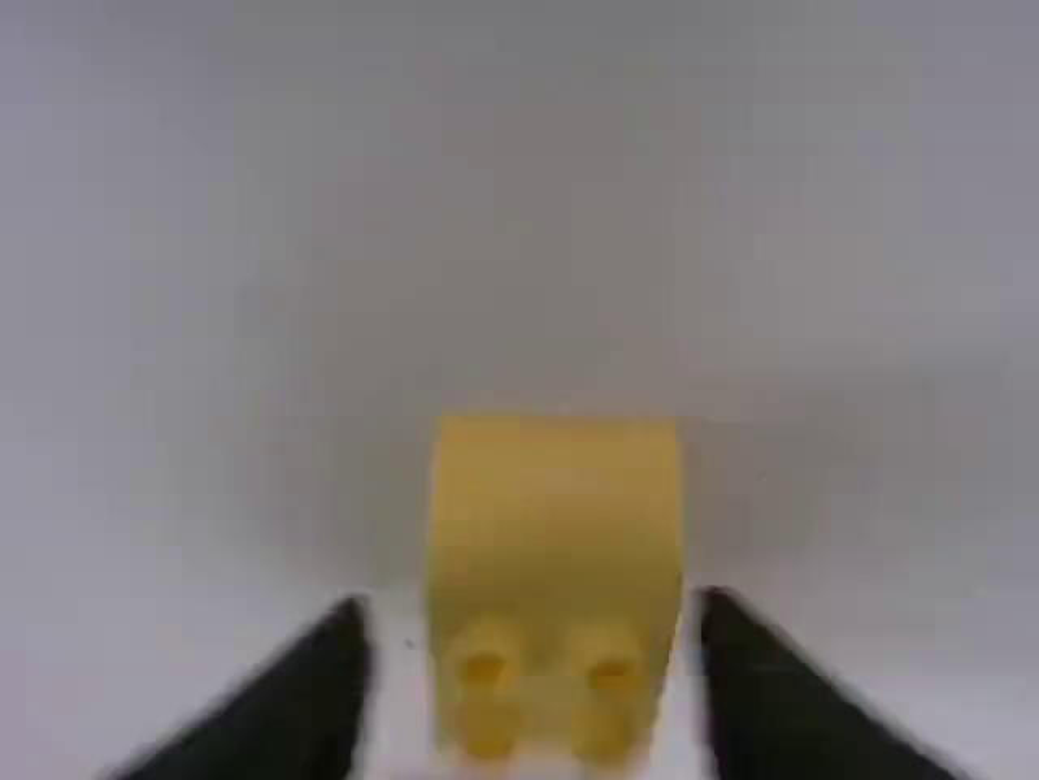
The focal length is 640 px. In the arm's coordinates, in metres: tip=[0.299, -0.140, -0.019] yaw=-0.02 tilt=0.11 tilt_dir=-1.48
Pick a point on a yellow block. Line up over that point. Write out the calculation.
Yellow block: at (552, 554)
Spot straight below the gripper: (536, 626)
Gap right in the image ~ 0.003 m
Gap up in the image ~ 0.024 m
Image right, in the arm's axes = (cos(yaw), sin(yaw)) = (cos(-0.02), sin(-0.02)) = (1.000, -0.020)
Image up, in the arm's axes = (-sin(yaw), cos(yaw)) = (0.020, 1.000)
Move = gap right * image right + gap up * image up = 0.003 * (1.000, -0.020) + 0.024 * (0.020, 1.000) = (0.003, 0.024) m
Target = tip + move = (0.299, -0.140) + (0.003, 0.024) = (0.302, -0.116) m
Length of the move = sqrt(0.003**2 + 0.024**2) = 0.024 m
Lined up before the move (within 0.02 m)? 0.024 >= 0.02, so no
